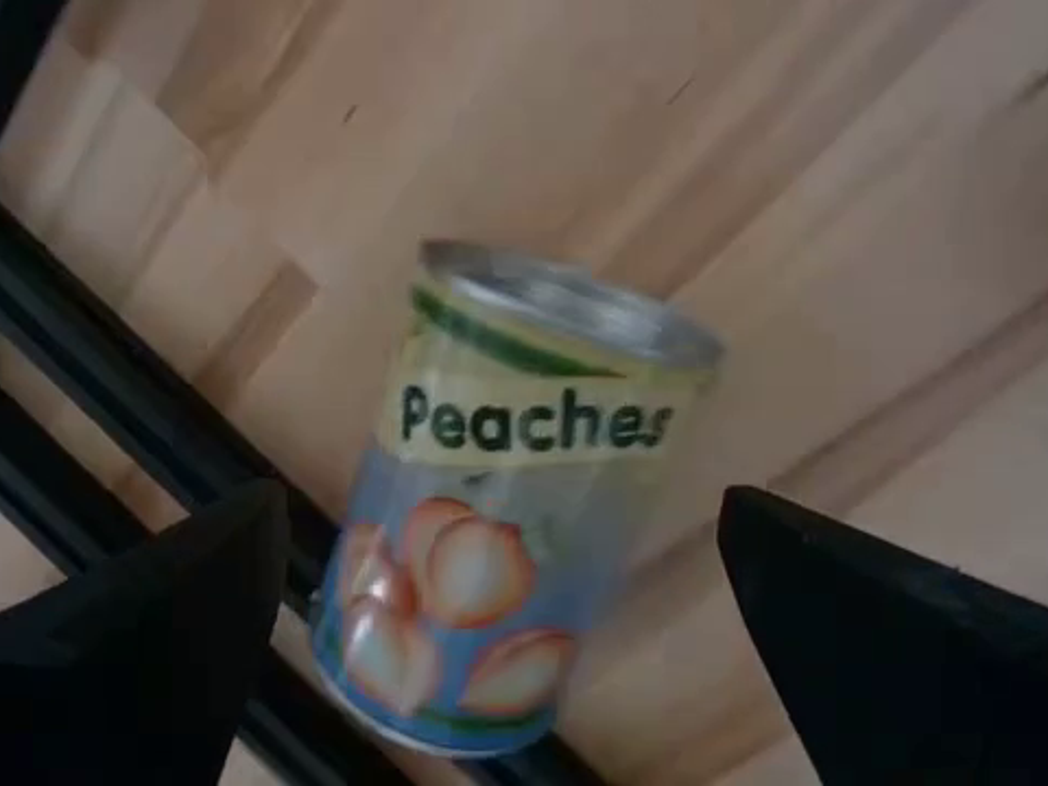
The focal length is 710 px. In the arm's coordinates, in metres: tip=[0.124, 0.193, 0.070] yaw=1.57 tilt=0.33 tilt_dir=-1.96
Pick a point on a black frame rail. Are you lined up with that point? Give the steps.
Black frame rail: pixel (40, 328)
Going straight down, the gripper lands at: (587, 412)
Gap right in the image ≈ -0.145 m
Gap up in the image ≈ 0.020 m
Image right, in the arm's axes = (cos(yaw), sin(yaw)) = (cos(1.57), sin(1.57)) = (0.001, 1.000)
Image up, in the arm's axes = (-sin(yaw), cos(yaw)) = (-1.000, 0.001)
Move = gap right × image right + gap up × image up = -0.145 × (0.001, 1.000) + 0.020 × (-1.000, 0.001) = (-0.020, -0.145) m
Goal = tip + move = (0.124, 0.193) + (-0.020, -0.145) = (0.104, 0.048) m
Distance to move = √((-0.020)² + (-0.145)²) = 0.146 m
Lined up (within 0.02 m)? 0.146 ≥ 0.02, so no
